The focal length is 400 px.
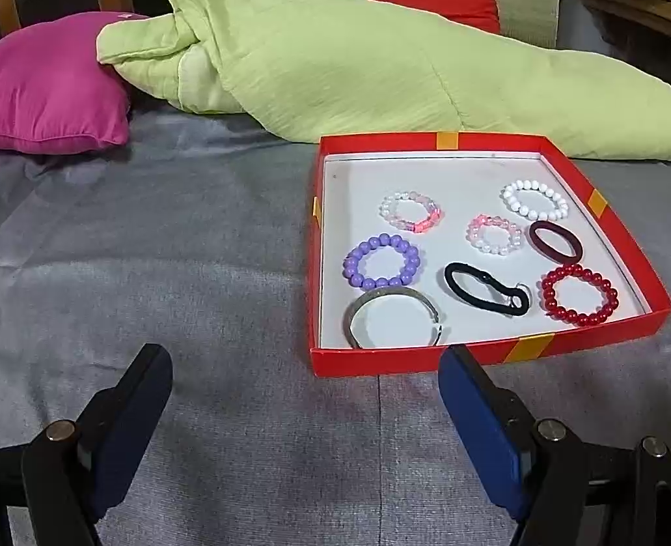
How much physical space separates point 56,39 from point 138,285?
18.75 inches

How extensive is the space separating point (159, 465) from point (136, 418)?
148 millimetres

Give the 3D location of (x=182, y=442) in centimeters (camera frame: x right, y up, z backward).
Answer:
(-8.8, -10.3, -21.0)

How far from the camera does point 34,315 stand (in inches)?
11.13

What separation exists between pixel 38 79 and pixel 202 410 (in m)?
0.517

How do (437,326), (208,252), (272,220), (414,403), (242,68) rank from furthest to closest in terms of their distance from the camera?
(242,68), (272,220), (208,252), (437,326), (414,403)

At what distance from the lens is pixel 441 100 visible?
1.388 ft

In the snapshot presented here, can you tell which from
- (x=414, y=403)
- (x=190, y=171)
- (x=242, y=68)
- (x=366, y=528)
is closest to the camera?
(x=366, y=528)

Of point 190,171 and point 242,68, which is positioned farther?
point 190,171

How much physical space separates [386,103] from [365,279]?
243 mm

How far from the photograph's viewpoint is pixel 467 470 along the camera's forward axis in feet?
0.640

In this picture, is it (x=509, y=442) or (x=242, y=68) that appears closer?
(x=509, y=442)

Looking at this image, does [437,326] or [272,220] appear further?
[272,220]

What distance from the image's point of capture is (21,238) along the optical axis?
37.2 cm

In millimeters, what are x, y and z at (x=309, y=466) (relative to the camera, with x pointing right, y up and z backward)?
(-13, -108, -203)

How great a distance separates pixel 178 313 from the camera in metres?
0.286

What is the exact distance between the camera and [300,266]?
320 millimetres

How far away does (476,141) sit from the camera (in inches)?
16.33

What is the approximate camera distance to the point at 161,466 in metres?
0.197

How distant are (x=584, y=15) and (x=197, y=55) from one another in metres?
1.071

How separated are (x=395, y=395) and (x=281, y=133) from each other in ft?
1.138

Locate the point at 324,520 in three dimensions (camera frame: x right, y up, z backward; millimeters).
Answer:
(-3, -130, -181)

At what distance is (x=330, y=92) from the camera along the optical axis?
42.6 cm
